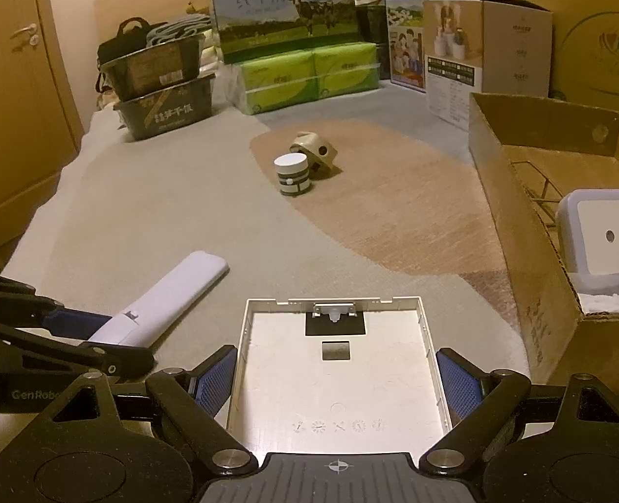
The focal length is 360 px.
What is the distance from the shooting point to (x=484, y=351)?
0.588 ft

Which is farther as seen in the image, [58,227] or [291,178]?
[58,227]

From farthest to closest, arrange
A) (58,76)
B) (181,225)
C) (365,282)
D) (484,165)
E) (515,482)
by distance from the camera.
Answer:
(58,76), (181,225), (484,165), (365,282), (515,482)

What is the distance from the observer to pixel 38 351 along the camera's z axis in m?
0.121

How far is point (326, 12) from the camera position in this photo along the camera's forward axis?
59.7cm

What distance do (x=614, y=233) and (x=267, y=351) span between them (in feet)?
0.725

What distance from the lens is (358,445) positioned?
11.3 centimetres

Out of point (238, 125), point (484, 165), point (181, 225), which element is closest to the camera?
point (484, 165)

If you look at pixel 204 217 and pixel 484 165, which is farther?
pixel 204 217

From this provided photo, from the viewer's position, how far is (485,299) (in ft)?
0.686

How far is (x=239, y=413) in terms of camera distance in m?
0.124

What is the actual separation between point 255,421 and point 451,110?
469mm

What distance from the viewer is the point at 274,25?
1.916ft

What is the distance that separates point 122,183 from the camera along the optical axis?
46.0 cm

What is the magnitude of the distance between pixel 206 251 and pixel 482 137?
0.263 meters

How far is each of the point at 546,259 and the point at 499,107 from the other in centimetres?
28.6

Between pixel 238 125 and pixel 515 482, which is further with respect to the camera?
pixel 238 125

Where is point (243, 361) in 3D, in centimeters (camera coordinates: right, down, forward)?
(-2.7, 4.4, 14.1)

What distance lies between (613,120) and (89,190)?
2.365 feet

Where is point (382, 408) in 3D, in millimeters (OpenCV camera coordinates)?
(26, 57, 123)

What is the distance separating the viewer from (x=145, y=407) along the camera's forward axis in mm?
82

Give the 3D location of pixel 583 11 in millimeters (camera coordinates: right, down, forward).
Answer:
(335, -313, 288)

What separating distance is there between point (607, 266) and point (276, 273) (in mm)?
223
